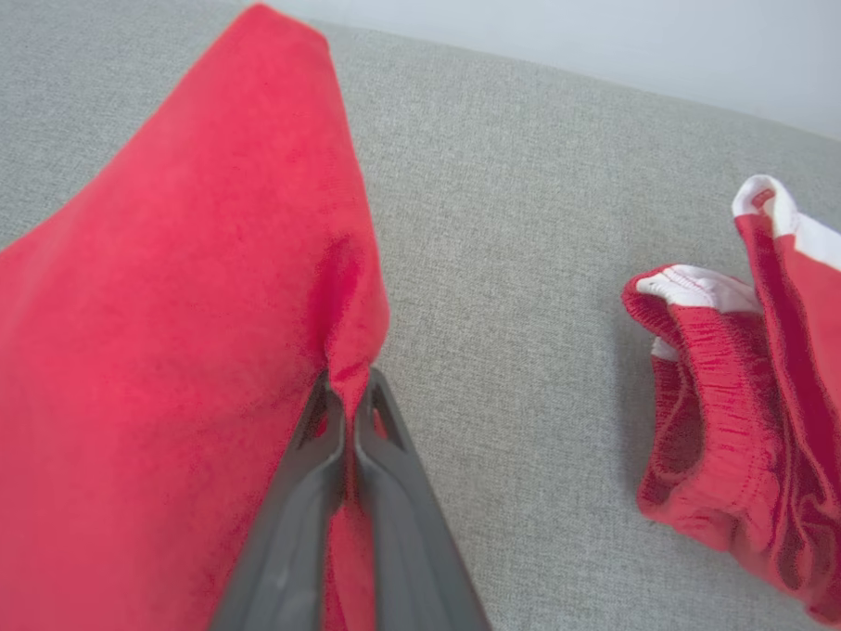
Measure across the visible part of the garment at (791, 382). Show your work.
Real span: about 12.8 cm
Endpoints: (791, 197), (791, 595)
Span in pixels = 595 - 197 = 398 px
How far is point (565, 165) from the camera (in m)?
0.255
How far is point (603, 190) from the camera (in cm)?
25.0
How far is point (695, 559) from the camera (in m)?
0.180
